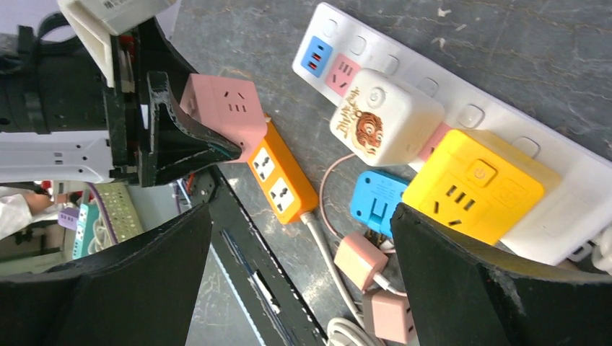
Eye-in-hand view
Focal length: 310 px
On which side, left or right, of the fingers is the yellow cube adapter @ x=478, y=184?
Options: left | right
right
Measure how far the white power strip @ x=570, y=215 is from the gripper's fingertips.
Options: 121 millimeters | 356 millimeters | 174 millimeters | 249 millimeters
174 millimeters
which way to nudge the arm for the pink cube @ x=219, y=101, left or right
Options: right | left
left
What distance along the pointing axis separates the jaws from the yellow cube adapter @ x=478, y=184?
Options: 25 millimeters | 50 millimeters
25 millimeters
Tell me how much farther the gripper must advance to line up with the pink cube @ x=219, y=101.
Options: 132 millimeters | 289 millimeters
132 millimeters
